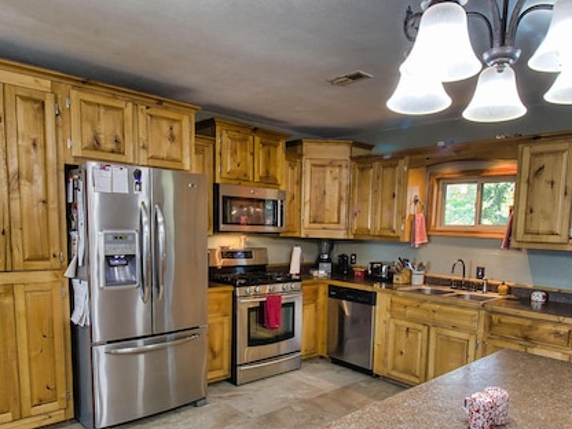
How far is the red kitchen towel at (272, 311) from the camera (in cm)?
408.6
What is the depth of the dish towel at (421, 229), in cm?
440.6
